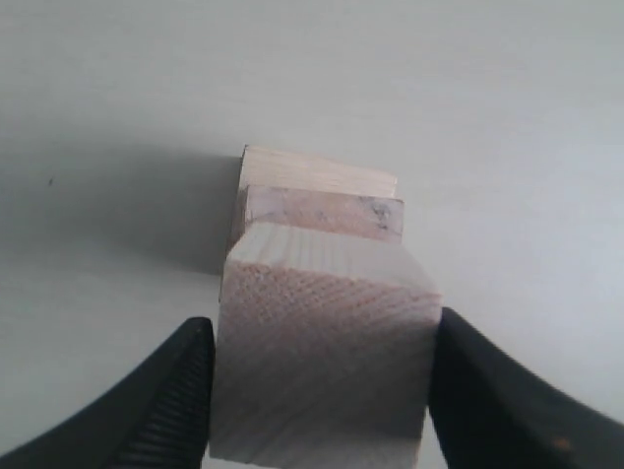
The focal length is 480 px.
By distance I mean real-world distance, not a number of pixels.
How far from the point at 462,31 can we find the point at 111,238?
0.271 meters

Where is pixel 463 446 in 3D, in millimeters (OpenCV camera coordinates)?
(30, 42, 98)

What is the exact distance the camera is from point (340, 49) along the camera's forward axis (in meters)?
0.318

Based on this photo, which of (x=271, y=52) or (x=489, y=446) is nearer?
(x=489, y=446)

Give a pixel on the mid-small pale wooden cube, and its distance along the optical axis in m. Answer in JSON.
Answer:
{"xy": [325, 391], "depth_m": 0.108}

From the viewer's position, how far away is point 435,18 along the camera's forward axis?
328 mm

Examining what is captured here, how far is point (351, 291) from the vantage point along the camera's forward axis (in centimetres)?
10.6

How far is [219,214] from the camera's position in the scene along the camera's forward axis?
31.3 cm

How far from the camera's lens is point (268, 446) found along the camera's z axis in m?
0.110

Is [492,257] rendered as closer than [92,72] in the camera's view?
No

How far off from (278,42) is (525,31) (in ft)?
0.578

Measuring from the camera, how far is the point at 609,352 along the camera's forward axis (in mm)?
372

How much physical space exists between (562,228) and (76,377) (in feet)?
1.131

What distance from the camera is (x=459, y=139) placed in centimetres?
33.8

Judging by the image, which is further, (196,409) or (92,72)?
(92,72)

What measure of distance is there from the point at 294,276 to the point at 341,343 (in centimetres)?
1.8

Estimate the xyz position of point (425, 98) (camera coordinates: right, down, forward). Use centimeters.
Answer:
(7.8, -9.4, 33.1)

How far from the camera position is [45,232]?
0.295 meters
